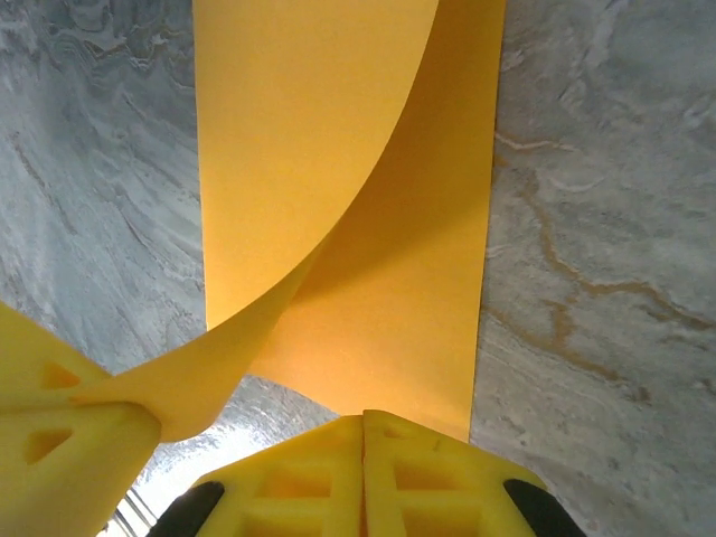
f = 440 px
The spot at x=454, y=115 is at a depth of 88 mm.
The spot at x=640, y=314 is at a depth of 73 mm.
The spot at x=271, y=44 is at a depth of 117 mm.
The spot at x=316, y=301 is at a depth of 126 mm.
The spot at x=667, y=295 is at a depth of 70 mm.
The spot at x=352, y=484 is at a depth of 63 mm.
